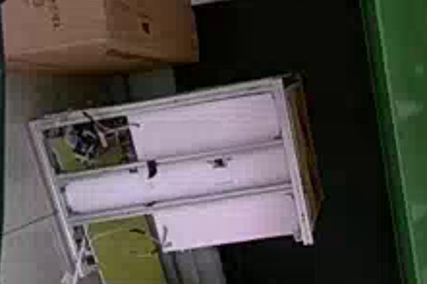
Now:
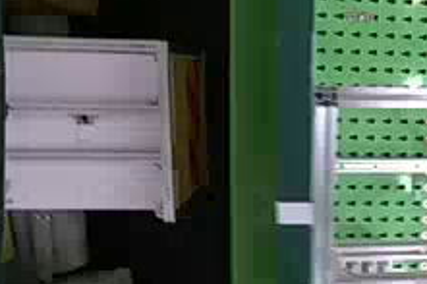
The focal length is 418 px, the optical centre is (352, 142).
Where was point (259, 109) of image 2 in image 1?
[424, 144]
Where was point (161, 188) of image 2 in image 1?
[297, 215]
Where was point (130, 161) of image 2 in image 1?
[265, 194]
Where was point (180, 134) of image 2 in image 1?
[302, 160]
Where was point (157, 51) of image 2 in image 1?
[274, 89]
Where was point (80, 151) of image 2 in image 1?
[220, 192]
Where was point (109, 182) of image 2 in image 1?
[249, 216]
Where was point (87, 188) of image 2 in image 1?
[232, 224]
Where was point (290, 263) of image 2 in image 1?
out of view
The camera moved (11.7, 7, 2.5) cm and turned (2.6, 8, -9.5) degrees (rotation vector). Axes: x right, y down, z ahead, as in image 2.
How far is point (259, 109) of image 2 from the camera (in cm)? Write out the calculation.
Match in image 1: (424, 144)
Lens distortion: small
Without the rotation = (424, 144) rotated by (-2.6, -8, 9.5) degrees = (362, 170)
Parallax in x = 362 - 259 = 103 px
Pixels from centre = 362 - 352 = 10 px
Depth = (focal length · move right - pixels from centre · move ahead) / parallax = (418 · 11.7 - 10 · 2.5) / 103 = (4890.6 - 25) / 103 = 4865.6 / 103 = 47.2 cm
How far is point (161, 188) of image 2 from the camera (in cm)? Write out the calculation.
Match in image 1: (297, 215)
Lens distortion: small
Without the rotation = (297, 215) rotated by (-2.6, -8, 9.5) degrees = (222, 222)
Parallax in x = 222 - 161 = 61 px
Pixels from centre = 222 - 352 = -130 px
Depth = (focal length · move right - pixels from centre · move ahead) / parallax = (418 · 11.7 - (-130) · 2.5) / 61 = (4890.6 - (-325)) / 61 = 5215.6 / 61 = 85.5 cm
